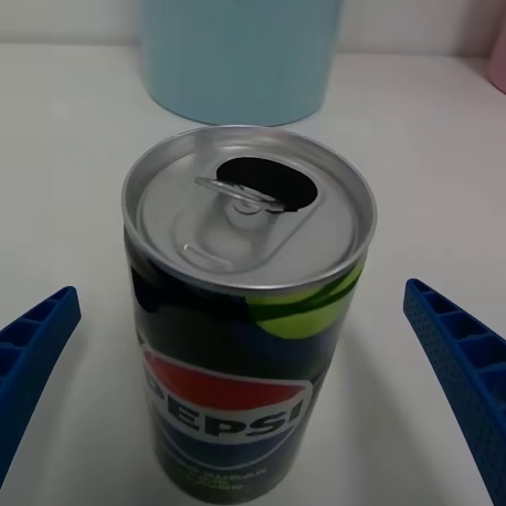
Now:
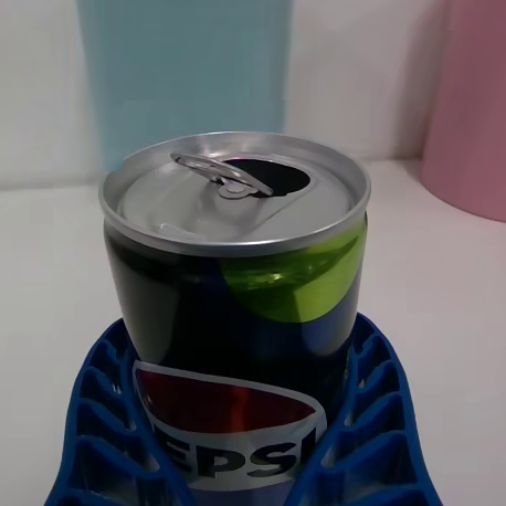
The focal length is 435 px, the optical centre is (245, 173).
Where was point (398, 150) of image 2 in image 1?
[464, 47]
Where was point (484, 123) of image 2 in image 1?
out of view
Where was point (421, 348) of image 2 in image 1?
[486, 226]
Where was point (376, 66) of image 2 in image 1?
out of view
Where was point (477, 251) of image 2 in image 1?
out of view
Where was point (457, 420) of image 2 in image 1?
out of view
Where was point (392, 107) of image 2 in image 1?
out of view
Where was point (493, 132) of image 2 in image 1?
out of view
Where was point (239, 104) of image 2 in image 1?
out of view
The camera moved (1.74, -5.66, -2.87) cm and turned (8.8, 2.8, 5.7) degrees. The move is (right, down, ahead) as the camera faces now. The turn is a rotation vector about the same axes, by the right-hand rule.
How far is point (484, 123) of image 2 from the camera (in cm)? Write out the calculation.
Match in image 1: out of view, so can't triangulate
Depth ≈ 37.7 cm
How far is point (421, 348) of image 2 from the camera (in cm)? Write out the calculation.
Match in image 1: (486, 226)
Lens distortion: small
Corrected for the turn = (486, 226) rotated by (-8.8, -2.8, -5.7) degrees = (472, 270)
Parallax in y = 270 - 348 = -78 px
Pixels from centre = 270 - 173 = 97 px
Depth = (focal length * move down - pixels from centre * move ahead) / parallax = (435 * (-5.66) - 97 * (-2.87)) / (-78) = (-2462.1 - (-278.39)) / (-78) = -2183.71 / (-78) = 28.0 cm
